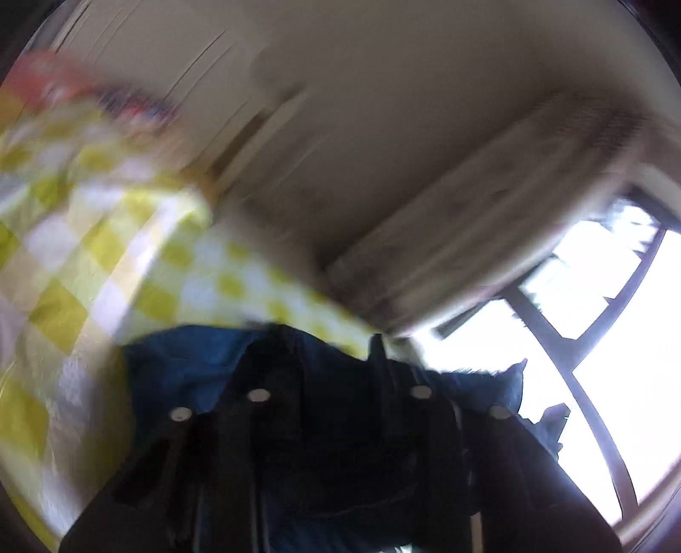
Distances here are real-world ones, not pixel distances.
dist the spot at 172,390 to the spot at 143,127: 0.809m
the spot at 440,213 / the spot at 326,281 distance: 0.638m
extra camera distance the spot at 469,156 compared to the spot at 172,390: 0.959m
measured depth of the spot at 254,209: 1.183m
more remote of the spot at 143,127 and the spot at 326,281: the spot at 326,281
